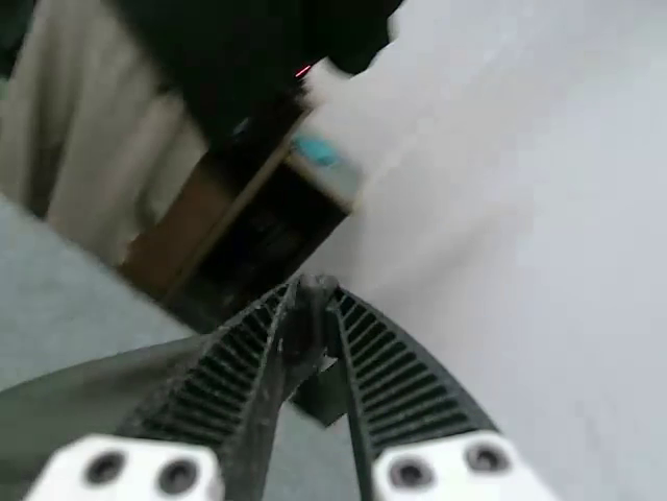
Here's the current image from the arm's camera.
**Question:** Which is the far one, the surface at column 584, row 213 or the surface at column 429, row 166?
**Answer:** surface at column 429, row 166

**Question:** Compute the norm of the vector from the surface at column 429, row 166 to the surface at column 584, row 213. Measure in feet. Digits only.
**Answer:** 2.8

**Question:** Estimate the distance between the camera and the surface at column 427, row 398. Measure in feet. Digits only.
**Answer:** 0.3

